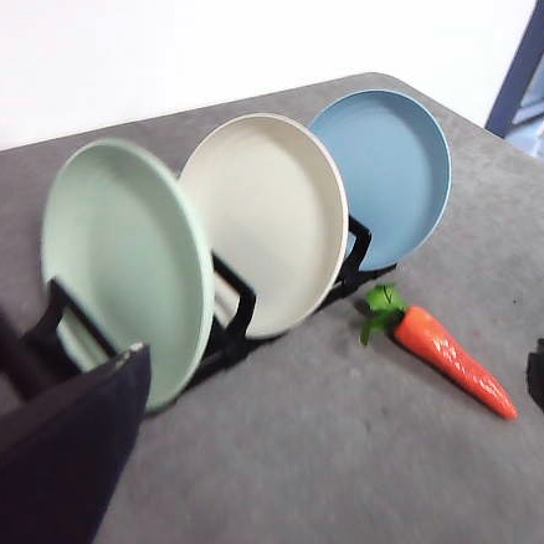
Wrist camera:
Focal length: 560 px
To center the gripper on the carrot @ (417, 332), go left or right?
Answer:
right
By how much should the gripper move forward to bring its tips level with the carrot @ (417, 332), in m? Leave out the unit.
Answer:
0.374
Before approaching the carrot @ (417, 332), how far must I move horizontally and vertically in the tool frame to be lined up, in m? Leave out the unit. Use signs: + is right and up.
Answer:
[0.073, -0.201]
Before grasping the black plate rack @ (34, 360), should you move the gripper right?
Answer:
nope
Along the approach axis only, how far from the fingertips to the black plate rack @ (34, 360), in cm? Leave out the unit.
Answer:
26.5
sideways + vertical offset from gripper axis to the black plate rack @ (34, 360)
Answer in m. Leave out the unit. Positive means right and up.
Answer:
[-0.239, -0.164]
